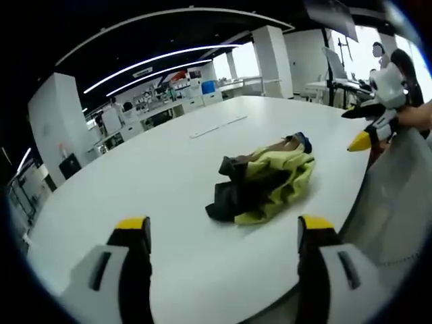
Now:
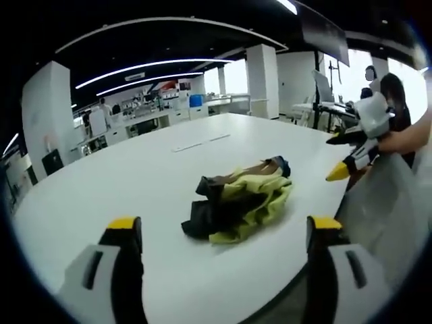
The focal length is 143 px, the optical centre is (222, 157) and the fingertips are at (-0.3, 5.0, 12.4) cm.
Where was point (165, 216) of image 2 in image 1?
[187, 203]
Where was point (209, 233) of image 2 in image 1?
[235, 214]
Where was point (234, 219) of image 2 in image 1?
[259, 198]
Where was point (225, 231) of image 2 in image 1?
[251, 211]
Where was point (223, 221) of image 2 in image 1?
[248, 201]
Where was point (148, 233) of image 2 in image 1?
[170, 223]
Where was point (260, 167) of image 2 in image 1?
[281, 144]
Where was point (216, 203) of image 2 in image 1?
[241, 183]
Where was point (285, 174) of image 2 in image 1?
[307, 150]
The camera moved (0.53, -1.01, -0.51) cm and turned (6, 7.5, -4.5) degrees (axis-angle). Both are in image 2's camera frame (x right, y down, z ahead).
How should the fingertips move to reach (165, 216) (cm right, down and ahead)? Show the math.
Match in image 1: (187, 203)
Lens distortion: too large to triangulate
Depth by eye: about 26.8 cm
Right of the camera: about -12.0 cm
Down from the camera: about 12.5 cm
Offset = (right, down, depth) - fingertips = (-12.0, 12.5, 26.8) - (-0.3, 5.0, 12.4) = (-11.7, 7.5, 14.4) cm
Between the fingers? no
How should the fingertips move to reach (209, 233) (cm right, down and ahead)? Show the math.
Match in image 1: (235, 214)
Lens distortion: small
Corrected for the turn = (235, 214) rotated by (-6, -7.5, 4.5) degrees = (211, 232)
Parallax in x = 211 - 209 = 2 px, too small to triangulate
Depth by eye: about 21.4 cm
Right of the camera: about -2.1 cm
Down from the camera: about 12.6 cm
Offset = (right, down, depth) - fingertips = (-2.1, 12.6, 21.4) - (-0.3, 5.0, 12.4) = (-1.8, 7.6, 9.0) cm
Between the fingers? no
